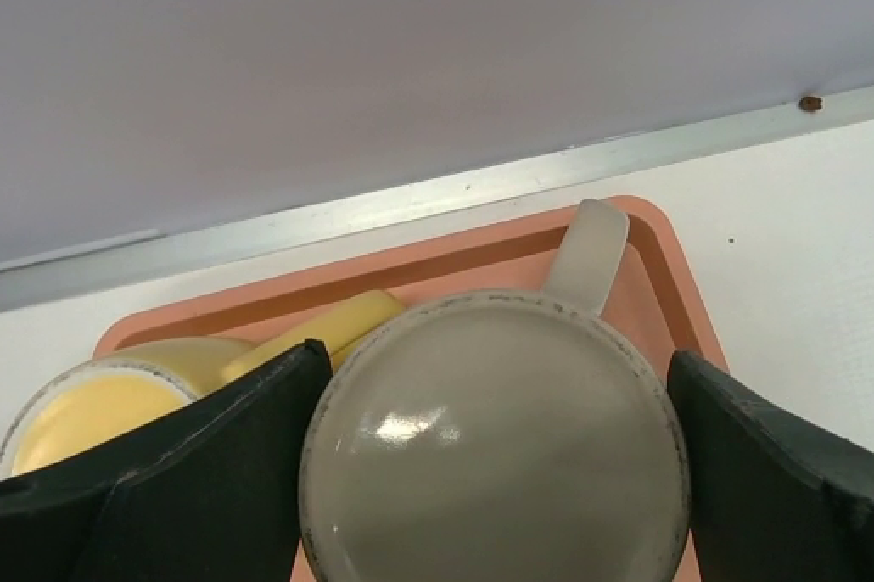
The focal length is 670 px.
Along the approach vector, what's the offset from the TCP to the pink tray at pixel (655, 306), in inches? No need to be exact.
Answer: Close to 3in.
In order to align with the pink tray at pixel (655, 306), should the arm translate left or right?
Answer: Hmm, right.
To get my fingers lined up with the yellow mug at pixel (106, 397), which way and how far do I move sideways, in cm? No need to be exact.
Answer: Something like 10cm left.
